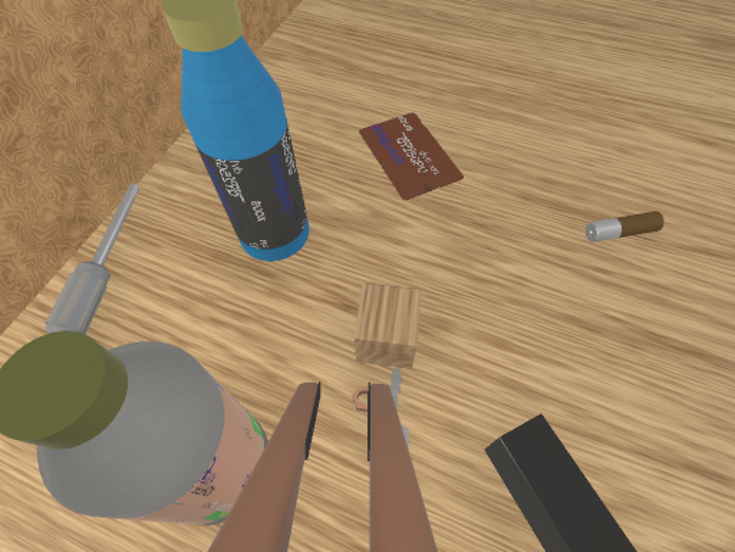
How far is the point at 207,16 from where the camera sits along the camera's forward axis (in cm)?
17.9

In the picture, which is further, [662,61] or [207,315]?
[662,61]

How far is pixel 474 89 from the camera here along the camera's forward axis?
15.88 inches

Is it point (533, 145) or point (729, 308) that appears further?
point (533, 145)

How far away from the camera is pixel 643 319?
285 mm

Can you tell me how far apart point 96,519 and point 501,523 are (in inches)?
8.28

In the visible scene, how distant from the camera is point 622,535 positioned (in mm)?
194

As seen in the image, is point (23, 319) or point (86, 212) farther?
point (86, 212)

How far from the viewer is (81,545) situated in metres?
0.225

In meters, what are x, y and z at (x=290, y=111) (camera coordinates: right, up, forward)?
(-0.068, 0.146, 0.392)

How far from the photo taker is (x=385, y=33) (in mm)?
450

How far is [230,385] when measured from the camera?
26.6cm

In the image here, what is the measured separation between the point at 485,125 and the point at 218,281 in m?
0.254

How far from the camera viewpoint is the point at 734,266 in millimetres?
304

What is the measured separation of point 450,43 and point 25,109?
1.616 ft

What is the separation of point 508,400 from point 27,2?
631mm

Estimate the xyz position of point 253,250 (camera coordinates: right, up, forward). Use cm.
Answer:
(-7.8, 1.7, 30.4)
